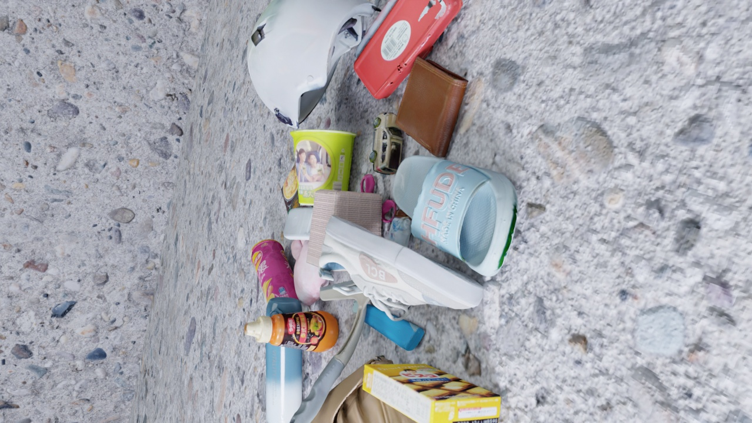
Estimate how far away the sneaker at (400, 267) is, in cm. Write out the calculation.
Opposite edges: (325, 229), (478, 306)
True size parallel to the image plane ≈ 20.3 cm
Apparent size = √((478 − 325)² + (306 − 229)²) = 171 px
Focal length ≈ 540 px
Distance = focal length × true size / apparent size = 540 × 20.3 / 171 = 64.1 cm
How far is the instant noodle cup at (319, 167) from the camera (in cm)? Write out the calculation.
Opposite edges: (311, 129), (311, 205)
True size parallel to the image plane ≈ 12.8 cm
Apparent size = 205 − 129 = 76 px
Distance = focal length × true size / apparent size = 540 × 12.8 / 76 = 90.9 cm
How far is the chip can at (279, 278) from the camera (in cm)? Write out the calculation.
Opposite edges: (270, 238), (300, 309)
True size parallel to the image plane ≈ 15.1 cm
Apparent size = √((300 − 270)² + (309 − 238)²) = 77 px
Distance = focal length × true size / apparent size = 540 × 15.1 / 77 = 105.9 cm
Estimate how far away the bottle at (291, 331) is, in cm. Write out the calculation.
Opposite edges: (244, 331), (338, 331)
True size parallel to the image plane ≈ 15.1 cm
Apparent size = 338 − 244 = 94 px
Distance = focal length × true size / apparent size = 540 × 15.1 / 94 = 86.7 cm
